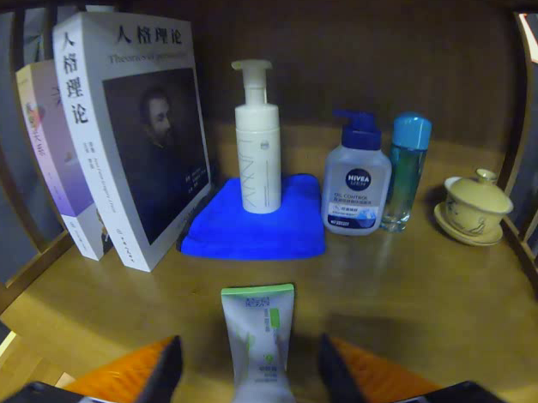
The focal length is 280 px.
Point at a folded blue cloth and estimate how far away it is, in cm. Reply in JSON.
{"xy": [257, 229], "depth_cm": 26.0}
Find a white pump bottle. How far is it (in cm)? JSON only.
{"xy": [257, 139], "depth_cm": 24.9}
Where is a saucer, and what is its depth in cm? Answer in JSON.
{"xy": [469, 239], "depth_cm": 23.3}
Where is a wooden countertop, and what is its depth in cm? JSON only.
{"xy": [421, 315], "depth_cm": 18.5}
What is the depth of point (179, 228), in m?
0.29
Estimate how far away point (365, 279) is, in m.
0.23
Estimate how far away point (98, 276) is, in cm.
24.6
